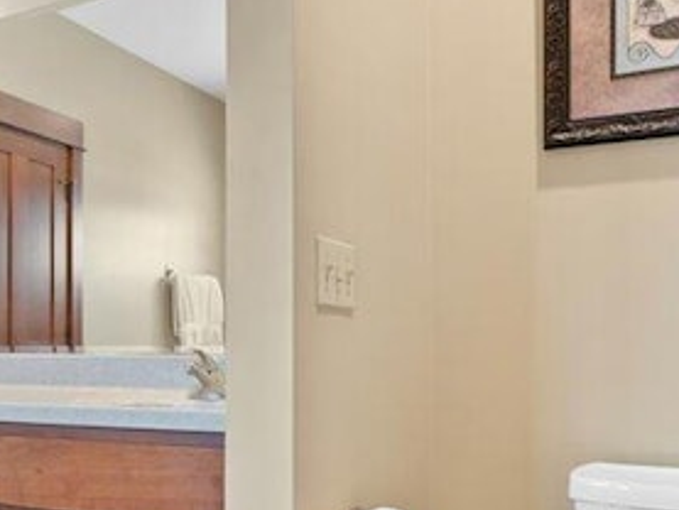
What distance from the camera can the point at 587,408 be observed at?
67.1 inches

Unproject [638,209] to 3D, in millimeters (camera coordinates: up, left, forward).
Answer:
(77, -554, 1705)

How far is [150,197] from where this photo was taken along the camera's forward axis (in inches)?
84.4

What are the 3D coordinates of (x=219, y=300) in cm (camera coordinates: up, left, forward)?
(-11, 30, 206)

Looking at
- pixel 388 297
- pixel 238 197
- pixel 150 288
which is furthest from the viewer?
pixel 150 288

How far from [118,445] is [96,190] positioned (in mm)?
959

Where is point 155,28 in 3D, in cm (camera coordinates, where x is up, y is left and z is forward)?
(59, 49, 221)

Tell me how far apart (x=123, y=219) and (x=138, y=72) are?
390 millimetres

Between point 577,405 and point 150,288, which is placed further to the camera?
point 150,288

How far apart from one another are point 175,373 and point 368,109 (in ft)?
2.96

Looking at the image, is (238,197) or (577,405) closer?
(238,197)

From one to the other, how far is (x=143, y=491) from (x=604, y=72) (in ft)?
3.88

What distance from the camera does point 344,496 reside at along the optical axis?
1.34 metres

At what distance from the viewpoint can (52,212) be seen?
88.9 inches

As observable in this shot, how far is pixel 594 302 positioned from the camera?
1.72m

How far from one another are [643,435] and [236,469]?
847mm

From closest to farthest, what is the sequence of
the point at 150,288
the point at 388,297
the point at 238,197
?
the point at 238,197, the point at 388,297, the point at 150,288

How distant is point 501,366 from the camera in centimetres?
178

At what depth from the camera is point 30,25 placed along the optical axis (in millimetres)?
2352

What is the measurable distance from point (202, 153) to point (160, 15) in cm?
44

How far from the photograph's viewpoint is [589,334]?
1717 mm

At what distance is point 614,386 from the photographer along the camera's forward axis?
5.55 ft
